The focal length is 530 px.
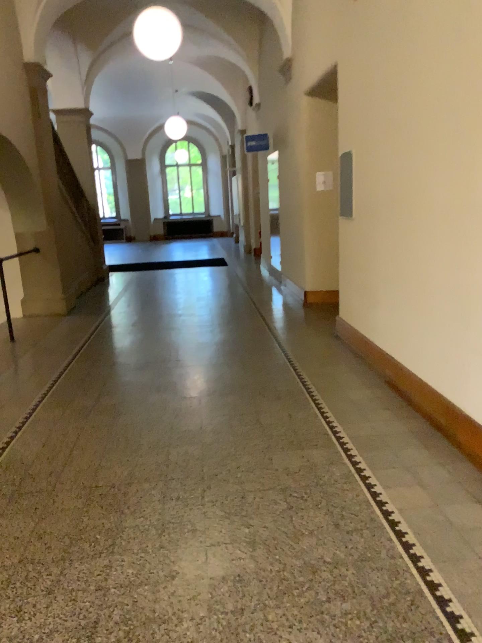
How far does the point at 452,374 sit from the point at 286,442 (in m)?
1.06

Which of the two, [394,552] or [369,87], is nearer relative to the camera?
[394,552]

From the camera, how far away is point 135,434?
11.3 ft

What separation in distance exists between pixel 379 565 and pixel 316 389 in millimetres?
1993

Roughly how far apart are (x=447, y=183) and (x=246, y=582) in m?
2.35

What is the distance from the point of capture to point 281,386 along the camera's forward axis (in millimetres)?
4156

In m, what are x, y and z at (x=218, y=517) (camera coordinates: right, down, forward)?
(-0.10, 0.96, 2.49)

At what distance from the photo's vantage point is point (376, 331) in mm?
4363

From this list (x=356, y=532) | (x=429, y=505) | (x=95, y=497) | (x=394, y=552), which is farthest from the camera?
(x=95, y=497)

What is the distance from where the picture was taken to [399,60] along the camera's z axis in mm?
3578

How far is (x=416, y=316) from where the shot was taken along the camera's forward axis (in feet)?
11.7

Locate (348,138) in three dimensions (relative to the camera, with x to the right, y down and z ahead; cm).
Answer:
(102, -165, 496)

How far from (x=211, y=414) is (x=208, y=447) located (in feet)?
1.64

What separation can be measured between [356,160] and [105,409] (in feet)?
9.85

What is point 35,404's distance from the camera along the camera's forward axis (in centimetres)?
400

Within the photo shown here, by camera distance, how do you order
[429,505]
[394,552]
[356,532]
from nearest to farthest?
[394,552], [356,532], [429,505]

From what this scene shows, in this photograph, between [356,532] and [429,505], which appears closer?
[356,532]

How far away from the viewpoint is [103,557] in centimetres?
223

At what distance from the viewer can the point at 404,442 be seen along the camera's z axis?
3.14 meters

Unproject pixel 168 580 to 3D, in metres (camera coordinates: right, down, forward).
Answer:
(-0.28, 1.05, 2.09)

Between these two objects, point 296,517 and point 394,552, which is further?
point 296,517

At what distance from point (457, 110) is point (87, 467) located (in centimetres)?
285

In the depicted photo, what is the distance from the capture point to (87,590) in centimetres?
206
